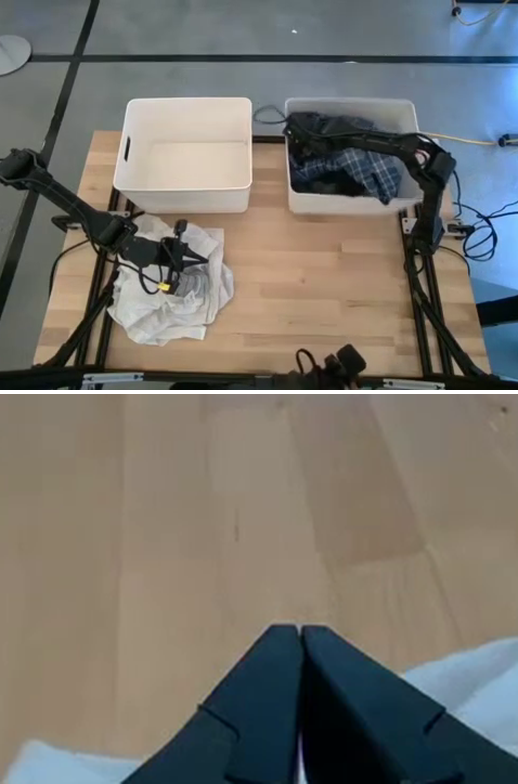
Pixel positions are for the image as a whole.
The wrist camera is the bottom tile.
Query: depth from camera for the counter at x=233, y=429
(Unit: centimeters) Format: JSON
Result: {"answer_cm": 39.3}
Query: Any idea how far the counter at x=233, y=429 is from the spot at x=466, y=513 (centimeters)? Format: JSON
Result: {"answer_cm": 14.1}
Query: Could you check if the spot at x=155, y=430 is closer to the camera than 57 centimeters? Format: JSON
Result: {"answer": true}
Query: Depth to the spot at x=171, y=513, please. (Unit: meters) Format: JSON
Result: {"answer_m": 0.356}
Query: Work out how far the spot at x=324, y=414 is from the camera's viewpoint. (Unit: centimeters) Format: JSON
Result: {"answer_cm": 39.1}
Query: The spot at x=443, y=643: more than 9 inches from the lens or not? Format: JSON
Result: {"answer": true}
